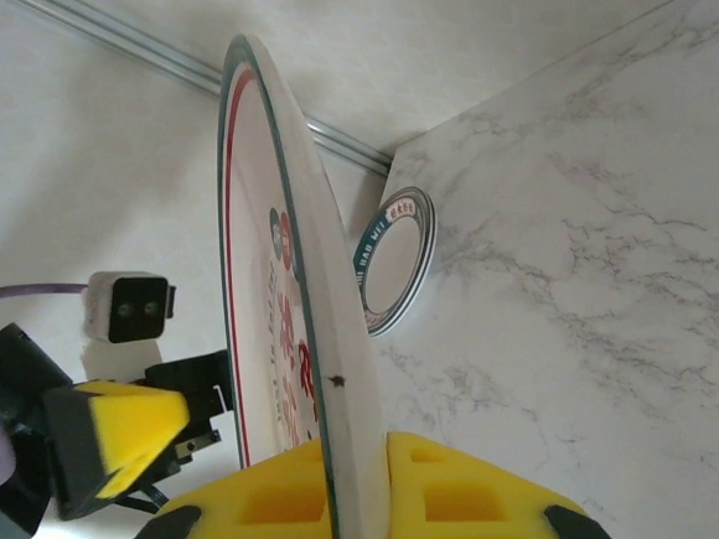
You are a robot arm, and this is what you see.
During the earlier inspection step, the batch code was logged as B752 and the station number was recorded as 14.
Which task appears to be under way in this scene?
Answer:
Handling plates with a gripper
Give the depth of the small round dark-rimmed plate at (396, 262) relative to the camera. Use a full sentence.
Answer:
From where the picture was taken, the small round dark-rimmed plate at (396, 262) is about 619 mm away.
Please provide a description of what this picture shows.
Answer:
A yellow gripper holds a white plate with a teal rim and red markings above a marbled surface, with smaller-looking plates behind it and another yellow and black gripper at the left.
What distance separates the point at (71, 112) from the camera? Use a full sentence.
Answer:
In this image, the depth of the point at (71, 112) is roughly 667 mm.
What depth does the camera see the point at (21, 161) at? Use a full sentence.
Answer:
From where the picture was taken, the point at (21, 161) is about 641 mm away.
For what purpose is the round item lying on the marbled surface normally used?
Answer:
Serving food
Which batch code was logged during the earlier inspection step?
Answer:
The batch code logged was B752.
